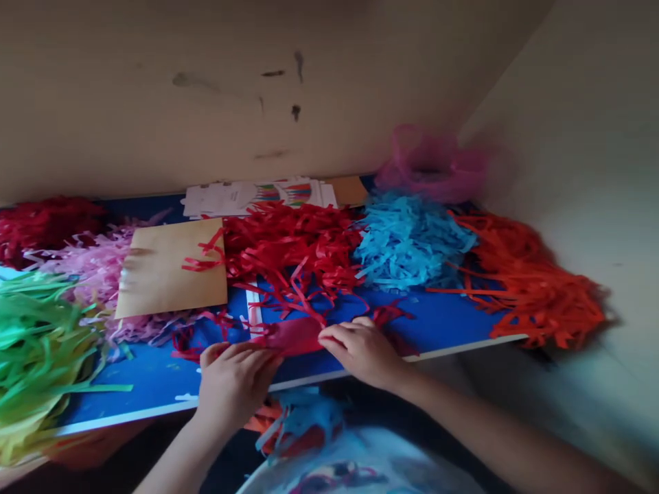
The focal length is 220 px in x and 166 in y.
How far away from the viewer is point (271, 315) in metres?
0.370

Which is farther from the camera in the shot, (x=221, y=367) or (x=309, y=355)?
(x=309, y=355)

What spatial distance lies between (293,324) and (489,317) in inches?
13.42

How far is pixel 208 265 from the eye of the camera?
1.207 feet

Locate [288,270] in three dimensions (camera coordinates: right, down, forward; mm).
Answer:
(-84, 63, 428)

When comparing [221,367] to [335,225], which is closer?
[221,367]

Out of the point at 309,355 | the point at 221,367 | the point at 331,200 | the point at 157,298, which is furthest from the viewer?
the point at 331,200

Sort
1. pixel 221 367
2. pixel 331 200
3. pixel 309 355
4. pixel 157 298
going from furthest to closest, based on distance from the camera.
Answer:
pixel 331 200
pixel 309 355
pixel 157 298
pixel 221 367

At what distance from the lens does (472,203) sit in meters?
0.597

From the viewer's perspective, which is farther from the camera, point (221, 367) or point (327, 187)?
point (327, 187)

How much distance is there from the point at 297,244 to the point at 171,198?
0.383 meters

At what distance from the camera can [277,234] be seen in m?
0.441

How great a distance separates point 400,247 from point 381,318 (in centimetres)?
16.5

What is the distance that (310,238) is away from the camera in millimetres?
448

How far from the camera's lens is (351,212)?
488 millimetres

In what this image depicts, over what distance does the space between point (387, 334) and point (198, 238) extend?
1.331 feet

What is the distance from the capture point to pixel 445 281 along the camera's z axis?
0.445m

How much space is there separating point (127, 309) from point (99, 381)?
0.435ft

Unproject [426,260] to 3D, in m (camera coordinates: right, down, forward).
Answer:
(0.165, 0.031, 0.398)

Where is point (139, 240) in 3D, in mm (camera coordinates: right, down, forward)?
(-364, -17, 375)

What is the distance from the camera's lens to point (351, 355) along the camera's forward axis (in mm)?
296

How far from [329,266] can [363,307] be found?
112 mm

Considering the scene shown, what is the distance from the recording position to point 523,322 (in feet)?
1.370
